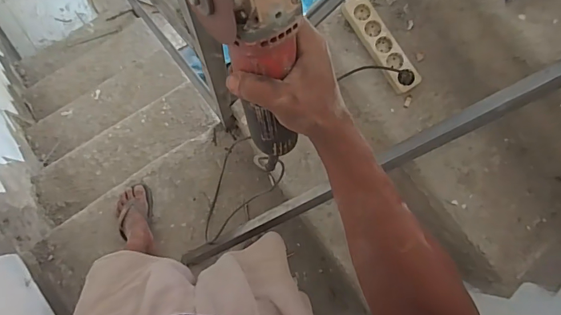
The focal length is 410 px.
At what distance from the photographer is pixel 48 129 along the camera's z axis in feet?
6.17

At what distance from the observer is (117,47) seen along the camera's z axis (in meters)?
2.09

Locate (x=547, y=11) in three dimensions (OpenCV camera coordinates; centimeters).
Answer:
(50.1, -27.5, 74.1)

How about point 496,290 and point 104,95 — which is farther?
point 104,95

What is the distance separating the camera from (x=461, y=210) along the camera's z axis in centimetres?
93.3

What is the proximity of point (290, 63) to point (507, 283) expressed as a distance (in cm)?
82.3

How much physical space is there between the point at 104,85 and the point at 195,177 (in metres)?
0.81

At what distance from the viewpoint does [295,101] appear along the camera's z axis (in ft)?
1.17

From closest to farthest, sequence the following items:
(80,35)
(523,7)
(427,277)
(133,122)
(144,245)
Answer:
(427,277) → (523,7) → (144,245) → (133,122) → (80,35)

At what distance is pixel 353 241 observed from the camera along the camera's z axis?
41.3cm

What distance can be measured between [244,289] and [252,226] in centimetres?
58.0

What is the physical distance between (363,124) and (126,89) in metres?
1.26

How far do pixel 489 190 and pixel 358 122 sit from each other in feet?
1.12

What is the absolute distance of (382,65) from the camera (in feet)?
2.98

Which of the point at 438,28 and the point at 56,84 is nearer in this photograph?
the point at 438,28

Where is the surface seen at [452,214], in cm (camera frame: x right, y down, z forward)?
(39.6, 13.0, 94.4)

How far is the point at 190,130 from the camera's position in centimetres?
164.6

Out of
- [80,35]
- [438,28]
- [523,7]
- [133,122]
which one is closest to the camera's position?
[523,7]

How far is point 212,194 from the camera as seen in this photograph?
1.39 metres

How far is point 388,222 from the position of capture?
1.269 ft

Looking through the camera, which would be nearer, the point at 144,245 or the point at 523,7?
the point at 523,7

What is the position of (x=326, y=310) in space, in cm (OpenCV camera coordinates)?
(14.2, 47.1, 130.4)

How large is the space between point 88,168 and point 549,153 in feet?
5.04
